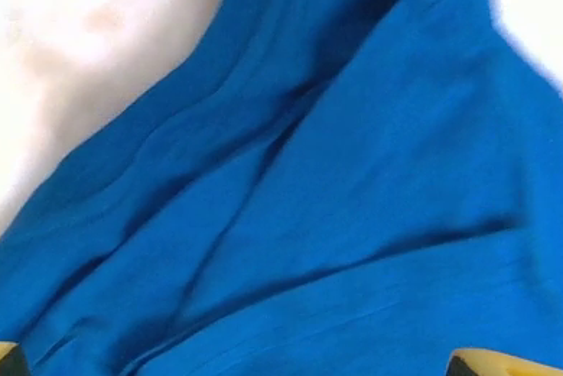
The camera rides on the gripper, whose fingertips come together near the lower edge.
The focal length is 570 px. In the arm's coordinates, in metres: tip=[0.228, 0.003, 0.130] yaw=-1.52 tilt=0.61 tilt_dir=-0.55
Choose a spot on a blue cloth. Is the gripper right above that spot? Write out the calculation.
Blue cloth: at (354, 194)
Going straight down, the gripper lands at: (118, 275)
Error right in the image: about 0.094 m
Error up in the image: about 0.029 m
Image right, in the arm's axes = (cos(yaw), sin(yaw)) = (cos(-1.52), sin(-1.52)) = (0.051, -0.999)
Image up, in the arm's axes = (-sin(yaw), cos(yaw)) = (0.999, 0.051)
Move = error right * image right + error up * image up = 0.094 * (0.051, -0.999) + 0.029 * (0.999, 0.051) = (0.034, -0.092) m
Target = tip + move = (0.228, 0.003) + (0.034, -0.092) = (0.262, -0.089) m
Length of the move = sqrt(0.034^2 + (-0.092)^2) = 0.098 m
Lined up (within 0.02 m)? 0.098 >= 0.02, so no
